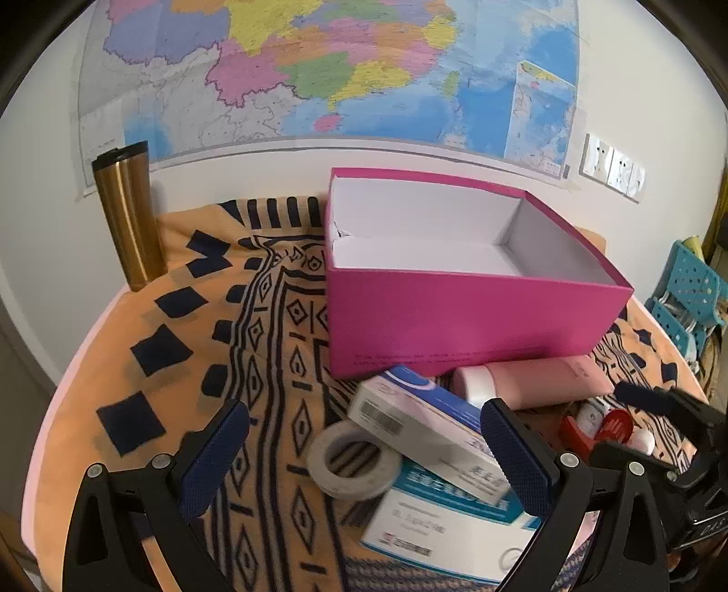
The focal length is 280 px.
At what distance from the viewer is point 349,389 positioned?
20.4cm

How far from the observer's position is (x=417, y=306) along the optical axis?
0.166 metres

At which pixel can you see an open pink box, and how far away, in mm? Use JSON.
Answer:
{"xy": [455, 314], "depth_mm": 173}

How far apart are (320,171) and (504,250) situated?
302mm

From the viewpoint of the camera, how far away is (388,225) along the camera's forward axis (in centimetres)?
36.8

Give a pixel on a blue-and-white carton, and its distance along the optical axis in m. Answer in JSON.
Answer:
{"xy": [423, 428], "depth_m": 0.139}

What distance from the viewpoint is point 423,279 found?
15.4 cm

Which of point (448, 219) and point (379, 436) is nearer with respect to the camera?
point (379, 436)

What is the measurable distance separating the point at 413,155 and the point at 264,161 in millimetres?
213

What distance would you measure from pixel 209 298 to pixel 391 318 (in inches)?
8.58

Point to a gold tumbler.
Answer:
(129, 219)

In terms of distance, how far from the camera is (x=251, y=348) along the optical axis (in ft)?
0.746

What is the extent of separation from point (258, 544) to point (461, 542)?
0.112 metres

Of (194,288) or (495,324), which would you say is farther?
(194,288)

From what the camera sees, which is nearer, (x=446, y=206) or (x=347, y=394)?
(x=347, y=394)

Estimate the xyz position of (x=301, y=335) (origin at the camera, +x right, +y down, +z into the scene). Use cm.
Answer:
(-5.5, 1.5, 23.9)

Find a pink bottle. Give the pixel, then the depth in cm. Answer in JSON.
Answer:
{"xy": [532, 380], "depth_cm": 18.1}

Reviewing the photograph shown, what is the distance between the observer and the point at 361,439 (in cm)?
16.8

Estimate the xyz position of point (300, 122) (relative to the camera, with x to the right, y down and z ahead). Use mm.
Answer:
(-87, -267, 309)

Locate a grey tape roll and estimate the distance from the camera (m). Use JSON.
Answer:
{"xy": [352, 460], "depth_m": 0.160}

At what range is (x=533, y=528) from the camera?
104mm

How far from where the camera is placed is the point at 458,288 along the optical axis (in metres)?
0.160
